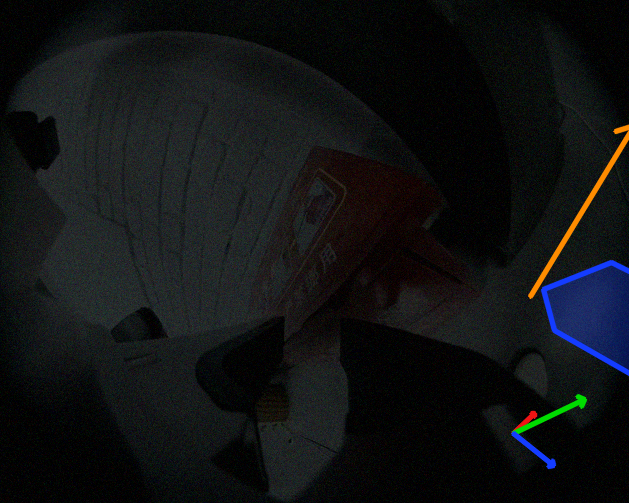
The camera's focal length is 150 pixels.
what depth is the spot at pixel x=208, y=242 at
approximately 12.7 inches
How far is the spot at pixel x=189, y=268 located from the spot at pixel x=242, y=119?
approximately 16.0 inches
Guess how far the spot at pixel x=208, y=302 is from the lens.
approximately 18.3 inches
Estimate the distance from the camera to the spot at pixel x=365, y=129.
approximately 8.9 inches
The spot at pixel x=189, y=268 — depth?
approximately 14.1 inches
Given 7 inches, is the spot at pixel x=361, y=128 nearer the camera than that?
no
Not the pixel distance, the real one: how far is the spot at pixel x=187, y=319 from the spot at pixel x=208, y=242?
approximately 20.0 inches
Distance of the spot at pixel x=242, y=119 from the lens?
approximately 7.5 inches
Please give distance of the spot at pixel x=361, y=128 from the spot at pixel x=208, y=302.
approximately 26.7 inches
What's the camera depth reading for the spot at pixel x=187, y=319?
approximately 20.4 inches
